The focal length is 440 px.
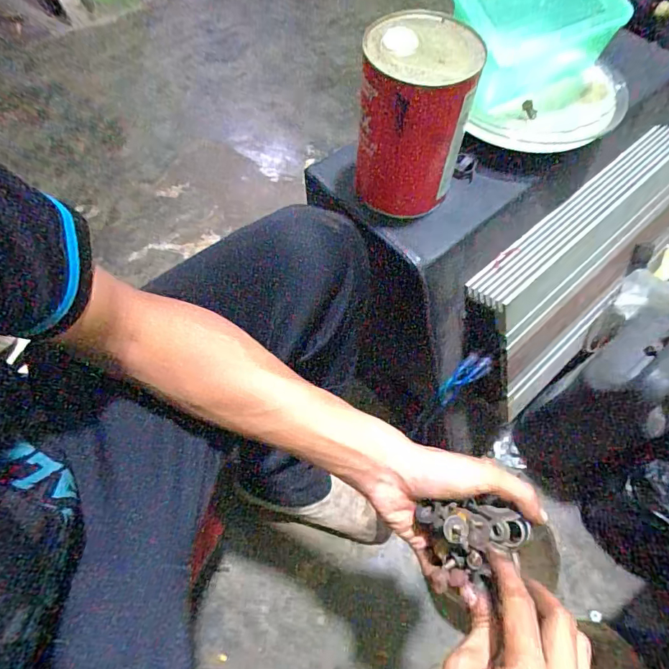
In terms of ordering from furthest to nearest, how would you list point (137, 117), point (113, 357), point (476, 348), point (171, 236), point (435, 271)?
1. point (137, 117)
2. point (171, 236)
3. point (476, 348)
4. point (435, 271)
5. point (113, 357)

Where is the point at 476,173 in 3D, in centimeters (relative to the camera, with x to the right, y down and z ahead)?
(15.6, -17.8, 47.3)

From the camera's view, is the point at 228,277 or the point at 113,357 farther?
the point at 228,277

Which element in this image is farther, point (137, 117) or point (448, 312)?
point (137, 117)

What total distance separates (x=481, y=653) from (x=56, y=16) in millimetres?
1769

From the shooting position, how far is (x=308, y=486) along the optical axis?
607mm

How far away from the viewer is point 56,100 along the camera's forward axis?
110.6cm

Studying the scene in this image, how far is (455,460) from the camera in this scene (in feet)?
1.077

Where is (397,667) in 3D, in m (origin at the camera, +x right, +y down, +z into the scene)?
(0.084, 0.440, 0.598)

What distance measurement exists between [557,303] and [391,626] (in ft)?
1.611

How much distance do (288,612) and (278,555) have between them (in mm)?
74

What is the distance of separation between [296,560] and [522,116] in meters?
0.662

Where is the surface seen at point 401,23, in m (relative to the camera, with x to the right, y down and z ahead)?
(0.055, -0.259, 0.355)

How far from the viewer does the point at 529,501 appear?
1.034 ft

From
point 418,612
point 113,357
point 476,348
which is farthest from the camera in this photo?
point 418,612

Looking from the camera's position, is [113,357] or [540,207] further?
[540,207]

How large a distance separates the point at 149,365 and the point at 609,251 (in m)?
0.540

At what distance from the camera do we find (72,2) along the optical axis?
4.098 ft

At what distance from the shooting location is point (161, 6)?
4.334 feet

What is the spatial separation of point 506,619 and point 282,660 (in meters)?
0.480

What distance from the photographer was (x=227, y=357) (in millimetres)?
351

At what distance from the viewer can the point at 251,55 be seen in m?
1.212

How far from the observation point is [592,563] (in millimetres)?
643
